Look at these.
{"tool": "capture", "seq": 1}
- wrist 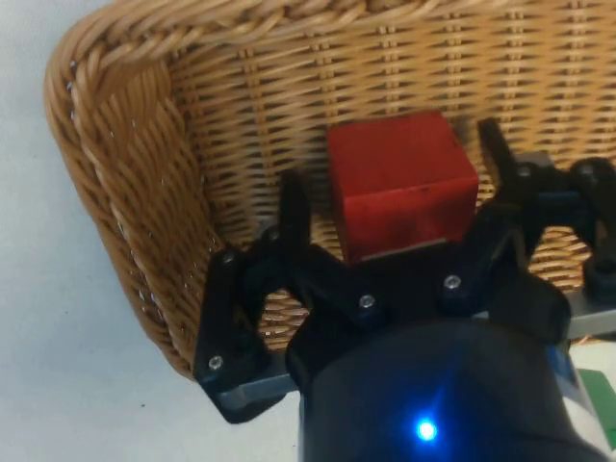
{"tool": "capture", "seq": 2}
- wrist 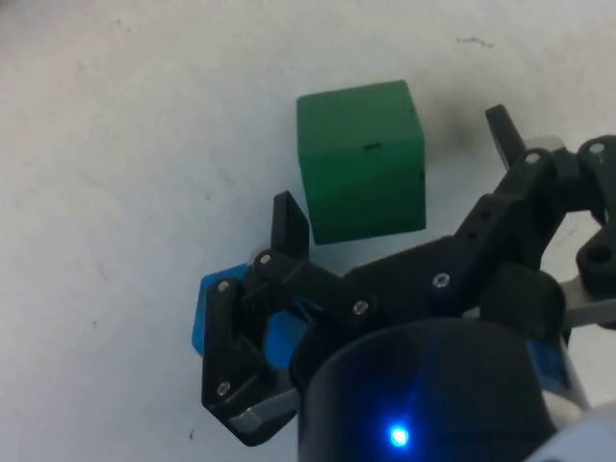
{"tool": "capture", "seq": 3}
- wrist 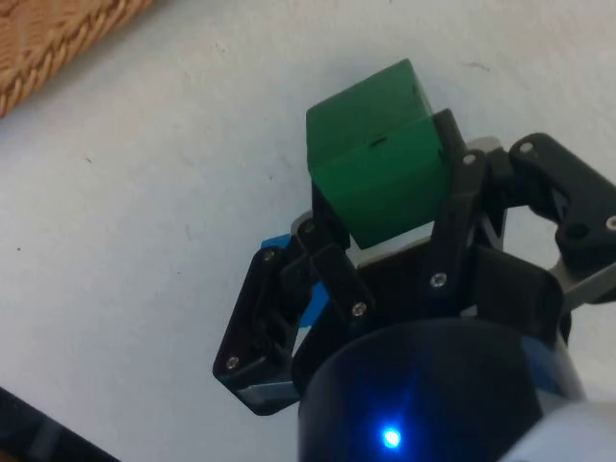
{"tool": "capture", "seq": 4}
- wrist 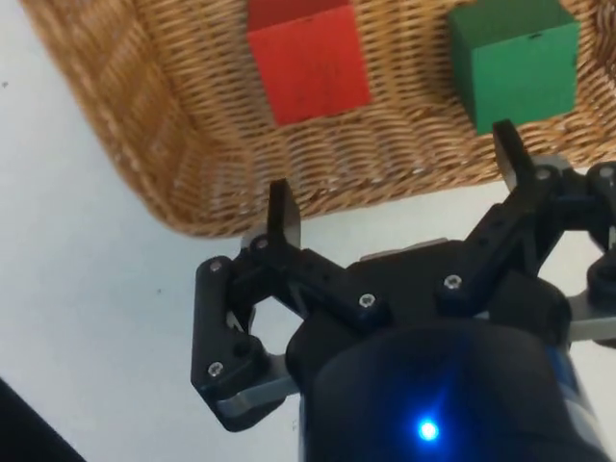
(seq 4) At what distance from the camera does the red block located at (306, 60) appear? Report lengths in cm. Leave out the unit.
27.2
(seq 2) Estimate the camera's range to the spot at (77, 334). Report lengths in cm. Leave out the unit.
36.7
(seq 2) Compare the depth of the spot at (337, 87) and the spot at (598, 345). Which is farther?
spot at (598, 345)
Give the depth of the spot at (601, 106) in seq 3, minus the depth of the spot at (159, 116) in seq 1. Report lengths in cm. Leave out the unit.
12.2
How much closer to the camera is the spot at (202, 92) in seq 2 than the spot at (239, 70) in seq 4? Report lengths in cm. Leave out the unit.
6.7
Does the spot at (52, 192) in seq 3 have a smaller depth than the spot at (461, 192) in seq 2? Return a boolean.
False
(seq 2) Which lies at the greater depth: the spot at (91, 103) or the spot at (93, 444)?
spot at (93, 444)
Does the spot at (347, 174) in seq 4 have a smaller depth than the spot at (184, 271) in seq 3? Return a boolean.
True
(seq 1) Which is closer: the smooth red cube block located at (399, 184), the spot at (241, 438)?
smooth red cube block located at (399, 184)
